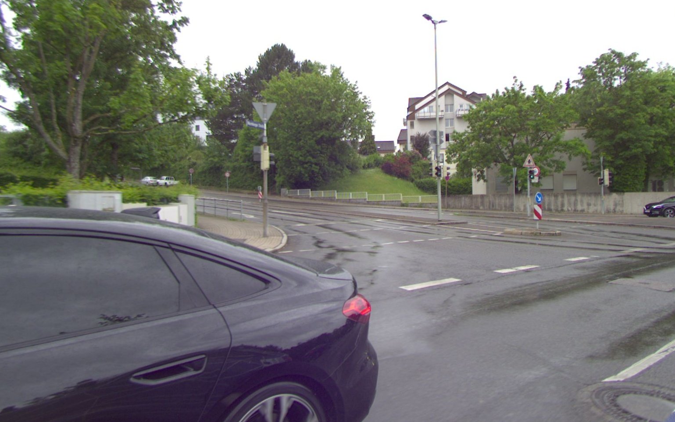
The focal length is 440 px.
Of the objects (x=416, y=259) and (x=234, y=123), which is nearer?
(x=416, y=259)

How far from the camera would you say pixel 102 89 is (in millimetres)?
18691

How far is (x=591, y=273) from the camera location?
28.6ft

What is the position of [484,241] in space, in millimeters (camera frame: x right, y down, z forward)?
(4749, 944, 14107)

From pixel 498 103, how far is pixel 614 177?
11.9 m

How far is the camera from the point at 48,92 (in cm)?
2030

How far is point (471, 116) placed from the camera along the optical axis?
40341 millimetres

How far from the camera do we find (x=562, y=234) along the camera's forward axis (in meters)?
16.8

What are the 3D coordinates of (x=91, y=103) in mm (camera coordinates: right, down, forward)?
(-10758, -4547, 18939)

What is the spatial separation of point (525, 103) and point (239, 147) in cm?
3716

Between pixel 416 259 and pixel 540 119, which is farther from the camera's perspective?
pixel 540 119

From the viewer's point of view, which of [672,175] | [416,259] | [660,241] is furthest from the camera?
[672,175]

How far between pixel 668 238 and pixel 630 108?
82.6ft

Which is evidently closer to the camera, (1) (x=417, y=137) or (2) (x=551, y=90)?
(2) (x=551, y=90)

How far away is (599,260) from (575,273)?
226 centimetres

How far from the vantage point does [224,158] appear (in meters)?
63.3

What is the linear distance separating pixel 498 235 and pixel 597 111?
28615 millimetres

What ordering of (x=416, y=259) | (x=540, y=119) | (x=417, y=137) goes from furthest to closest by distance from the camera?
(x=417, y=137)
(x=540, y=119)
(x=416, y=259)

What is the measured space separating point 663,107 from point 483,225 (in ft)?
91.5

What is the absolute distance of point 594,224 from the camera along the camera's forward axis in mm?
21129

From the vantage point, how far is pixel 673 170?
4251 centimetres

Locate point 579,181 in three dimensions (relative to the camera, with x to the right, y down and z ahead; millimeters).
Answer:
(24755, -2887, 44376)

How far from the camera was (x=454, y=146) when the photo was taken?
1563 inches
